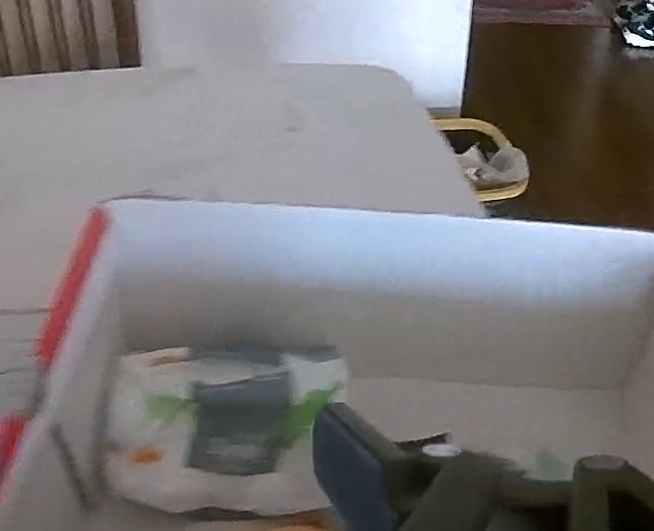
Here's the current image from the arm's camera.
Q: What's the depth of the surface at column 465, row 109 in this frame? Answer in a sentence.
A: The camera is 201.9 cm from the surface at column 465, row 109.
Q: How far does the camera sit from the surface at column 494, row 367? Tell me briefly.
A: Looks like 37.4 cm.
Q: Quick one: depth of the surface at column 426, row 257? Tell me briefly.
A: 33.0 cm or so.
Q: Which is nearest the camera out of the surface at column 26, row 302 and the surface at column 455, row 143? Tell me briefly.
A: The surface at column 26, row 302.
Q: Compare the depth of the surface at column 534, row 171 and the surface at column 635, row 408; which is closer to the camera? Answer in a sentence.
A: The surface at column 635, row 408 is in front.
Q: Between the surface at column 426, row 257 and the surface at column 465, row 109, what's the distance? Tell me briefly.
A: About 177.6 cm.
